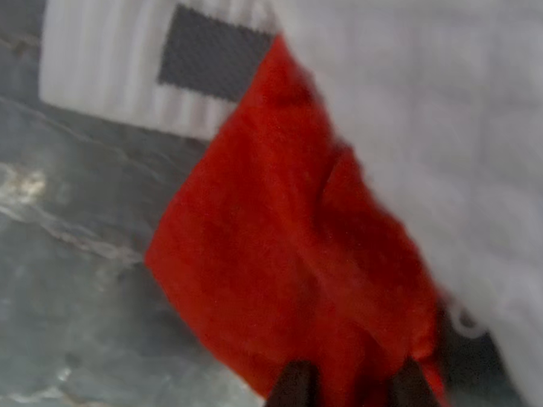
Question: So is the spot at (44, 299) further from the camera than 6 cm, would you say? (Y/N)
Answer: Y.

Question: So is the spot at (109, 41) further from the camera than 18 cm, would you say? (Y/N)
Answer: N.

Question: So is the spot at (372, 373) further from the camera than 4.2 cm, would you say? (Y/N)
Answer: Y.

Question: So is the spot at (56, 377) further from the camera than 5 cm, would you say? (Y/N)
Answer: Y.

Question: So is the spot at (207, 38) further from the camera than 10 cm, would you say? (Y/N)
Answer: N.

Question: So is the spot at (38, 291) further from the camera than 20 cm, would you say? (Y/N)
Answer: N.

